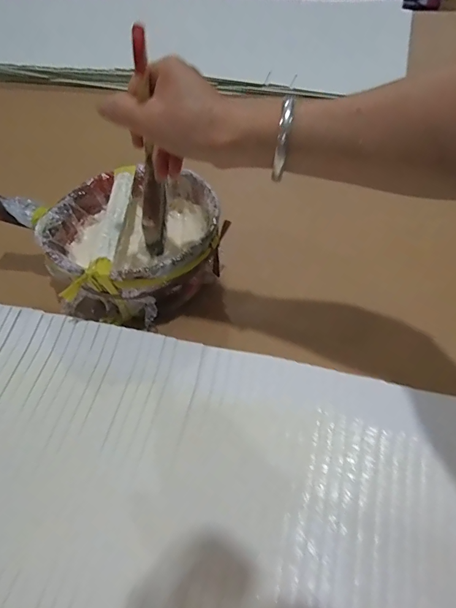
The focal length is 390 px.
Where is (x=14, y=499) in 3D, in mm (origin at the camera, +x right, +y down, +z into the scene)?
(-192, 176, 346)

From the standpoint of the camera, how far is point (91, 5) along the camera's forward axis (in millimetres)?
1081

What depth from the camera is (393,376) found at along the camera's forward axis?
42.9cm

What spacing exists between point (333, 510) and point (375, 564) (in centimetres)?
4.8

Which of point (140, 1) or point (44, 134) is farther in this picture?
point (140, 1)

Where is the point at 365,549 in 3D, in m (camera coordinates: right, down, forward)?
(0.112, 0.201, 0.315)

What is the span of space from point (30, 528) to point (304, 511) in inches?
9.35

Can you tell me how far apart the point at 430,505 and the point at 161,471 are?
23.2cm

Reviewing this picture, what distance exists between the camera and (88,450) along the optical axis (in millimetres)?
355

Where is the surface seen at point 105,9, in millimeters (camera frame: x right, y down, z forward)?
(-350, -840, 1100)

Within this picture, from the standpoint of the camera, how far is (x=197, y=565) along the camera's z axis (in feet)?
1.01

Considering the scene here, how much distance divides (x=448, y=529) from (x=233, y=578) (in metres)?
0.18

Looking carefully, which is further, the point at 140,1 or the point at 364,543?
the point at 140,1

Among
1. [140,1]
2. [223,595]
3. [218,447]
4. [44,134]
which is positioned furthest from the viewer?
[140,1]

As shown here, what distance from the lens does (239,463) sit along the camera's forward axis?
35.0 centimetres

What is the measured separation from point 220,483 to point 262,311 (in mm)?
209

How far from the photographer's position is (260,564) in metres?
0.31

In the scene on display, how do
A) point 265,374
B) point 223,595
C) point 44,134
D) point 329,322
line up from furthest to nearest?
1. point 44,134
2. point 329,322
3. point 265,374
4. point 223,595

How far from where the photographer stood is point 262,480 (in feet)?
1.12

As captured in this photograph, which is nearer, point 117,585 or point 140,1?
point 117,585

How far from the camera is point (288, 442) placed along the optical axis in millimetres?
358

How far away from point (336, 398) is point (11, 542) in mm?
318

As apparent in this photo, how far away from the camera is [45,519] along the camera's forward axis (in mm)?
335
